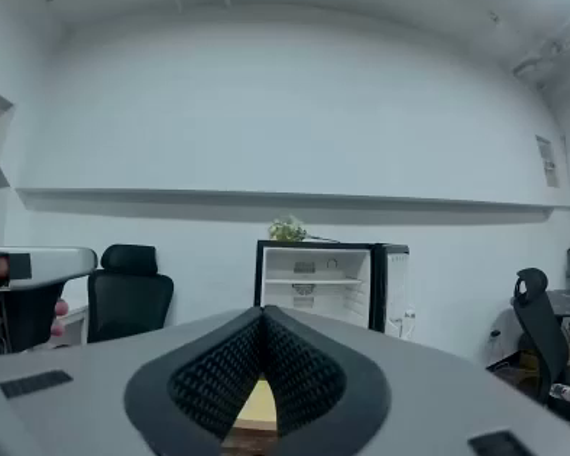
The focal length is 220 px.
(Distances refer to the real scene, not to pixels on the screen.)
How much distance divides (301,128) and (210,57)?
822mm

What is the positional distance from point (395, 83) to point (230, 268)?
1.655 m

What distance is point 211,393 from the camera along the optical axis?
0.072 meters

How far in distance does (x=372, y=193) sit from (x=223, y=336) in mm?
1249

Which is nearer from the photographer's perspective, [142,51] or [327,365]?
[327,365]

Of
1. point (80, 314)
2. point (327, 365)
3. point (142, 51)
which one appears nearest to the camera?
point (327, 365)

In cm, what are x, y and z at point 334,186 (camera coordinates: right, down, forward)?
(27.4, -22.6, 117.1)

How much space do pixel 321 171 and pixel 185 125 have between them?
0.832 meters

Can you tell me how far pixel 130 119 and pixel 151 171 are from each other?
0.420 m

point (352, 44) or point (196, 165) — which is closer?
point (196, 165)

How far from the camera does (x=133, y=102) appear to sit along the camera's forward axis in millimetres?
1086

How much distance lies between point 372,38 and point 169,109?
161.4cm

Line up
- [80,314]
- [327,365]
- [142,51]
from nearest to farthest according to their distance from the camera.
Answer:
1. [327,365]
2. [80,314]
3. [142,51]

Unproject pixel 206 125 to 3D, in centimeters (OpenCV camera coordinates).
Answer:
(-45.0, -58.9, 112.3)

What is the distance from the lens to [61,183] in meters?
0.993

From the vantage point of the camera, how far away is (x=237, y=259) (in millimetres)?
1198

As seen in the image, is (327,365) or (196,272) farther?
(196,272)

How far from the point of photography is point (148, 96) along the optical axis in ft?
3.608

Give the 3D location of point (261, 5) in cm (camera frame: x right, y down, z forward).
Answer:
(-15.4, -178.8, 124.6)

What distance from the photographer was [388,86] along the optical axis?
127.4 centimetres

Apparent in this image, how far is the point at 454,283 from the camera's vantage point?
52.54 inches

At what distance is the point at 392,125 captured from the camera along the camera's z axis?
1247mm

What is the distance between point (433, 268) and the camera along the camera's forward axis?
132.7 centimetres
